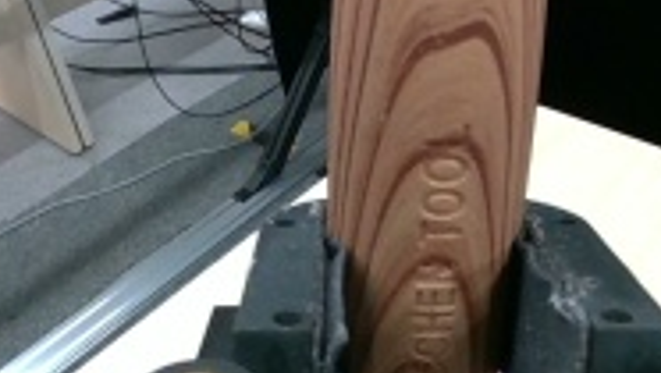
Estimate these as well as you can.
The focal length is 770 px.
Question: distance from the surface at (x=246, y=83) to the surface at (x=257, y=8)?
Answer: 34 cm

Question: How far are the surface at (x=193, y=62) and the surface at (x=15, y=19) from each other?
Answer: 63 cm

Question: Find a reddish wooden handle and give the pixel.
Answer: (x=424, y=140)

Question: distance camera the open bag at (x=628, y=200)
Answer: Open bag not found

